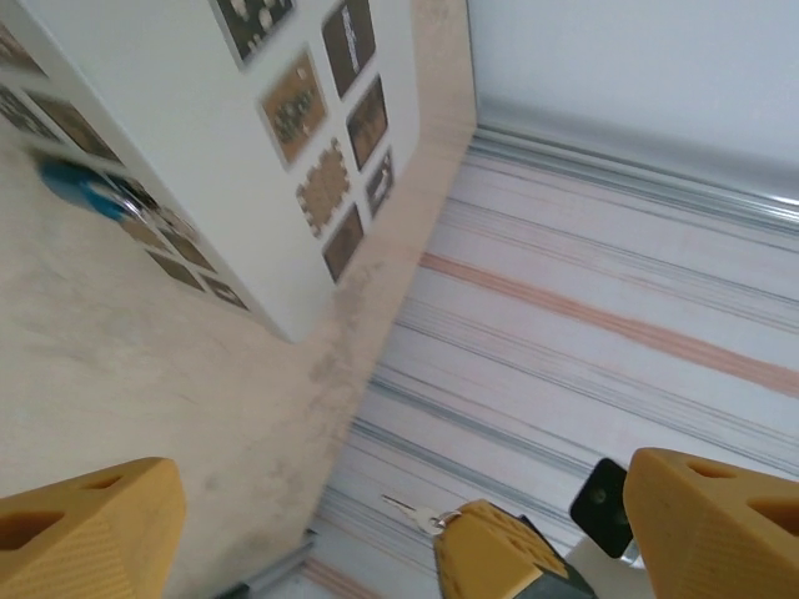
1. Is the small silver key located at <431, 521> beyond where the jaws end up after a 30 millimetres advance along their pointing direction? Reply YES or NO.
YES
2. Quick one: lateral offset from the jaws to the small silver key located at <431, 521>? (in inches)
The arm's lateral step to align the jaws with the small silver key located at <431, 521> is 0.6 inches to the right.
